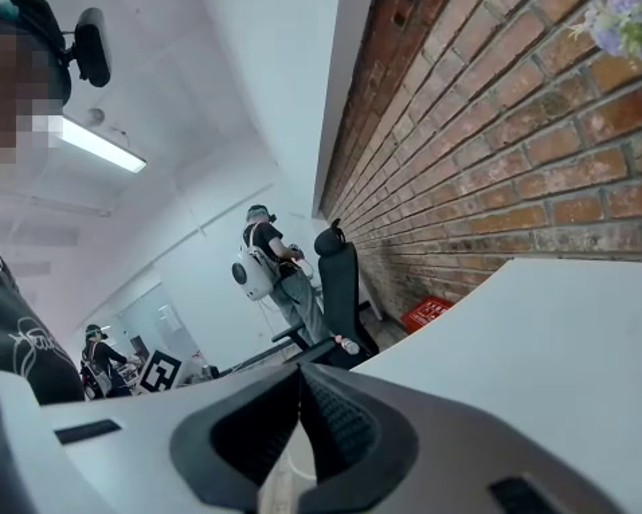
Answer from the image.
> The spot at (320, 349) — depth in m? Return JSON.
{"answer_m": 0.85}
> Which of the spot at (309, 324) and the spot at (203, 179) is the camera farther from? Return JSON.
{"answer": "spot at (203, 179)"}
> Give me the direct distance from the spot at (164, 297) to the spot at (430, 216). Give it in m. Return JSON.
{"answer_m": 3.61}
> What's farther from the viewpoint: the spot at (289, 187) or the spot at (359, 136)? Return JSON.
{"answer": "spot at (289, 187)"}
